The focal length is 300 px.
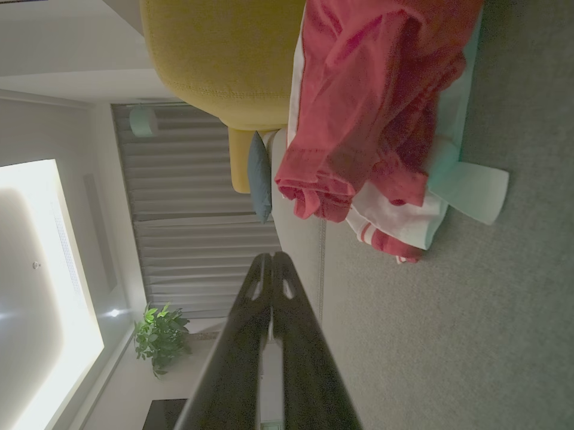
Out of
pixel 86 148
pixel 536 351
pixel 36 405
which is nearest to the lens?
pixel 536 351

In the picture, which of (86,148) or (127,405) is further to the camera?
(86,148)

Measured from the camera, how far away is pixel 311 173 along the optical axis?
5.85 inches

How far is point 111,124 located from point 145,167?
0.614m

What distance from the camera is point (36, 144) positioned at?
255.2 centimetres

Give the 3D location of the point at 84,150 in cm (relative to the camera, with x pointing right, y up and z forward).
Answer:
(-234.9, 75.0, 331.8)

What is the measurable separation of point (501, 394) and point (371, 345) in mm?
136

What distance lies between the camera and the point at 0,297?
200.9cm

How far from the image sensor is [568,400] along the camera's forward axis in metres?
0.111

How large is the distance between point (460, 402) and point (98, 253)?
4100 millimetres

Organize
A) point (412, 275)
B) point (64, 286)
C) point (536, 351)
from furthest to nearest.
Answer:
point (64, 286) > point (412, 275) > point (536, 351)

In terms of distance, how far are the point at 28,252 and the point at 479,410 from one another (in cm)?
319.0

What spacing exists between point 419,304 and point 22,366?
320.2cm

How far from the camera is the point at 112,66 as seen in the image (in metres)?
1.663

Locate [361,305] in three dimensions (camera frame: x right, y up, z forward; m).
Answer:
(0.073, -0.089, 0.288)

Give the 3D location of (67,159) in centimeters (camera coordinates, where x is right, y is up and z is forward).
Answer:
(-231.6, 58.8, 298.8)

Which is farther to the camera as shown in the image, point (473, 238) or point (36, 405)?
point (36, 405)

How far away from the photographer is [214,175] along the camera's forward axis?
12.651ft

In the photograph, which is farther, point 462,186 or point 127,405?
point 127,405

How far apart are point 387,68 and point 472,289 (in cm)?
11.8

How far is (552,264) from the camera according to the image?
4.67 inches

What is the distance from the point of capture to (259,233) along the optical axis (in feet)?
13.429

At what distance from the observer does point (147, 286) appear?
4.083 metres
